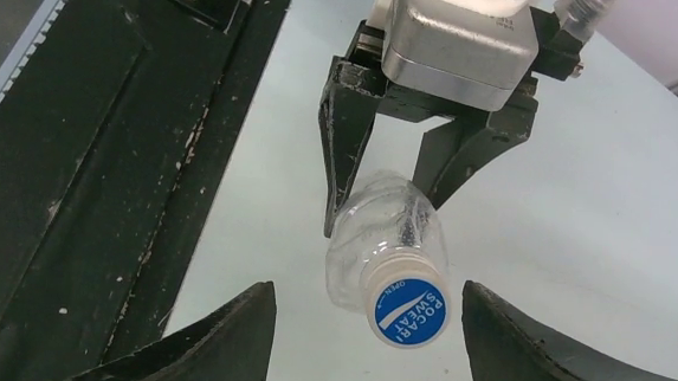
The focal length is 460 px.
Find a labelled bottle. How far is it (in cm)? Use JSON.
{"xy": [387, 269], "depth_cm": 16.1}
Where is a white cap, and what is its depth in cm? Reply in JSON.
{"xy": [406, 298], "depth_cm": 15.5}
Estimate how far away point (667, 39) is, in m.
0.771
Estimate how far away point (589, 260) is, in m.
0.583
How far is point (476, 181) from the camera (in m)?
0.517
